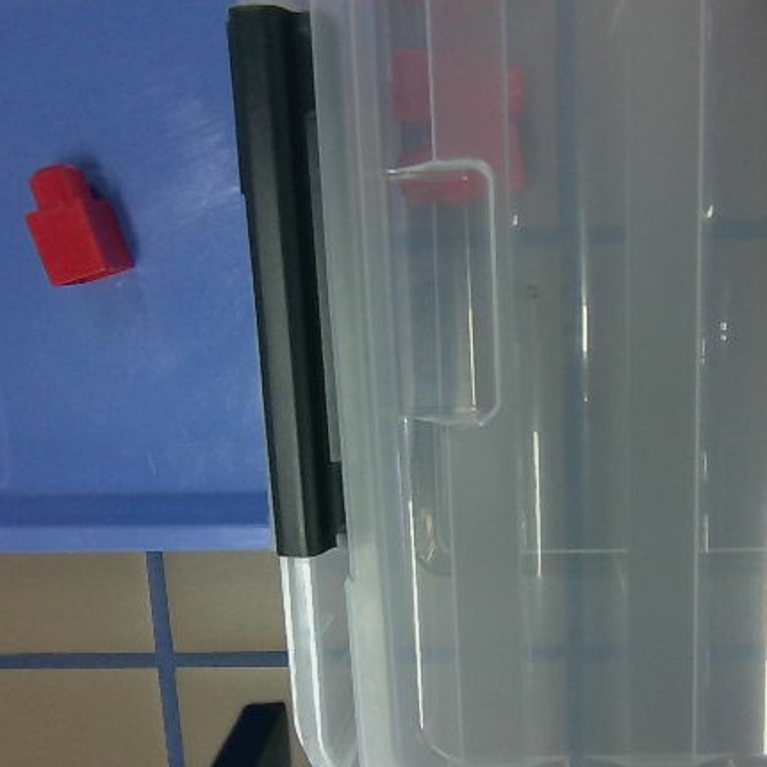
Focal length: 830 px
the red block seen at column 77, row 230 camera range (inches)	15.9
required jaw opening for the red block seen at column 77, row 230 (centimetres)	3.9
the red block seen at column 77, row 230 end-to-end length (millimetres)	59
